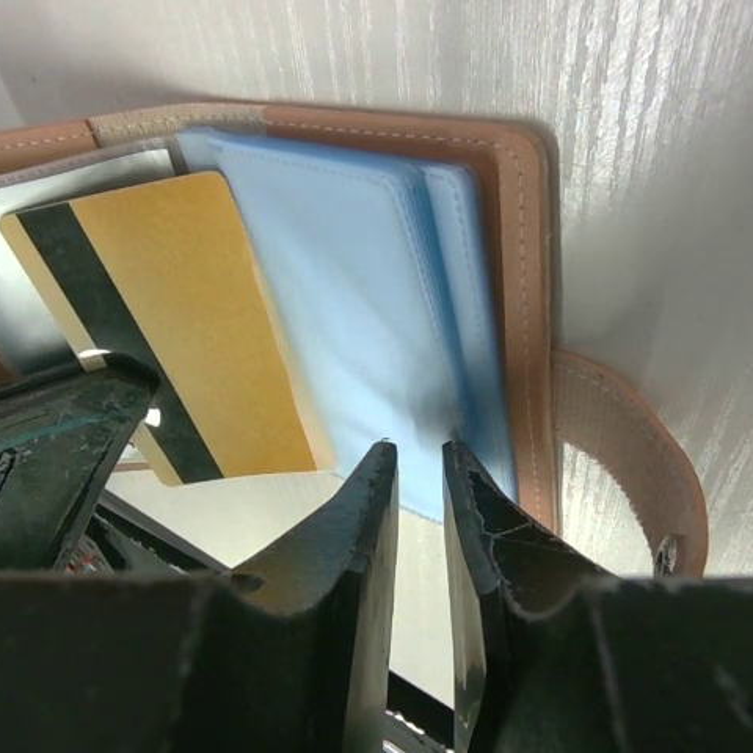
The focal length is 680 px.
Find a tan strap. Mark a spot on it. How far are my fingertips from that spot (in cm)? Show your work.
Where the fingertips would meet: at (419, 455), depth: about 15.0 cm
Tan strap: at (607, 422), depth: about 12.2 cm
Ahead = object depth - fingertip depth = 12.2 - 15.0 = -2.8 cm
Right of the fingertips: about 3.4 cm
Down from the fingertips: about -0.9 cm
Total distance = sqrt(ahead^2 + right^2 + down^2) = sqrt((-2.8)^2 + 3.4^2 + (-0.9)^2) = 4.5 cm
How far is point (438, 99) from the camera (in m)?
0.107
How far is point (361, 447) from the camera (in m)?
0.171
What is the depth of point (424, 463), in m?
0.160
